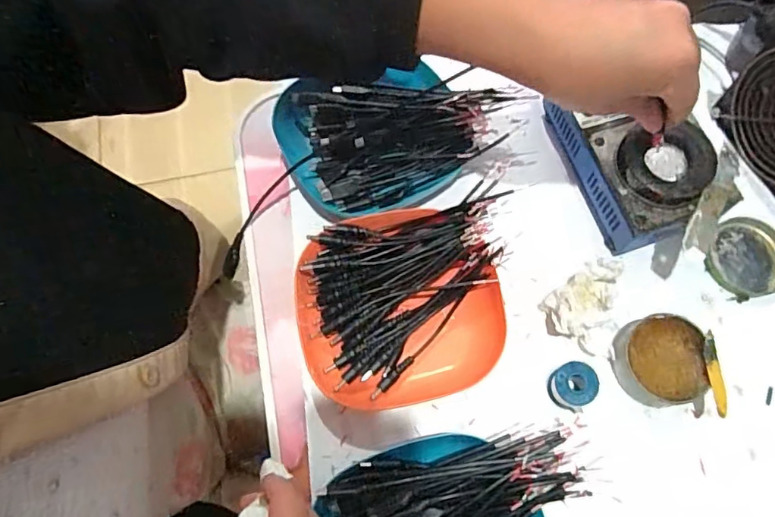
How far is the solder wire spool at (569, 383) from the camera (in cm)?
37.1
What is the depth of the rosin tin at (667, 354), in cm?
38.1
